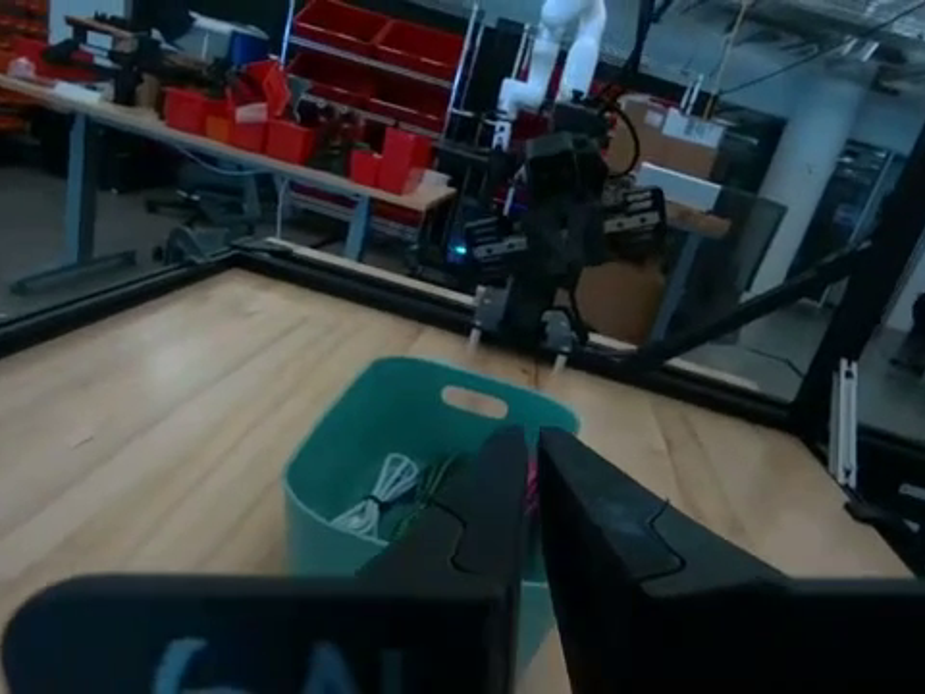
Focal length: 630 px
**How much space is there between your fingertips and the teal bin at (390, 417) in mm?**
331 mm away.

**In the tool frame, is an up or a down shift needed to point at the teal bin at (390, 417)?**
It's down in the gripper's frame.

